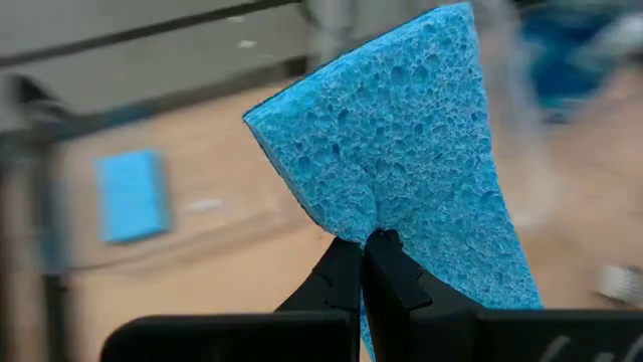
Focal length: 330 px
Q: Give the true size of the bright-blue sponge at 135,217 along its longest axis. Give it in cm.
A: ~10.0 cm
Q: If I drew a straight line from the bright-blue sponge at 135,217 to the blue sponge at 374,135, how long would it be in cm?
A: ~34.5 cm
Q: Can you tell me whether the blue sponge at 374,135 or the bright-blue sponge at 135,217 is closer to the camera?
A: The blue sponge
